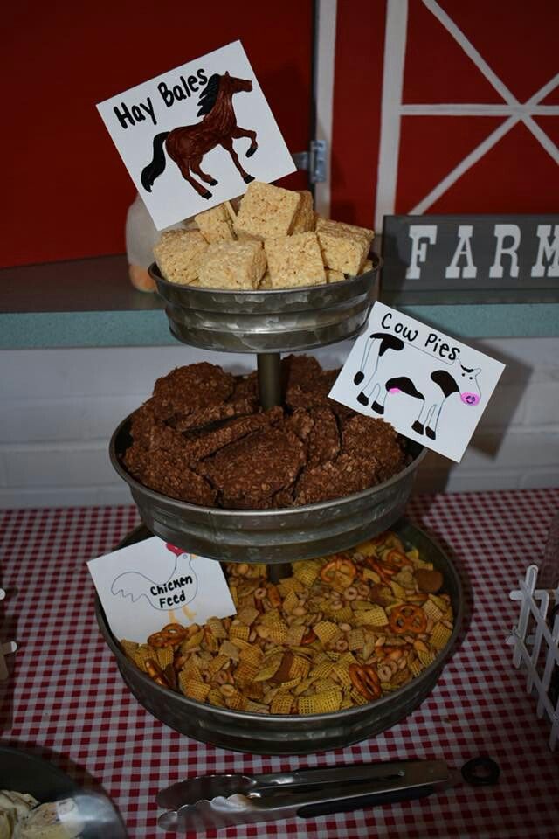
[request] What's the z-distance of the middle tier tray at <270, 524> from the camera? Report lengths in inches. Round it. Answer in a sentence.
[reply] Relative to the camera, the middle tier tray at <270, 524> sits at a depth of 40 in.
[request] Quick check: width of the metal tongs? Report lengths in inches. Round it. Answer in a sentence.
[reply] The span of the metal tongs from edge to edge is 2 in.
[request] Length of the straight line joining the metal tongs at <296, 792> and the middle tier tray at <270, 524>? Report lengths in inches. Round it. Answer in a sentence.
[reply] The metal tongs at <296, 792> and the middle tier tray at <270, 524> sit about 12 in from each other.
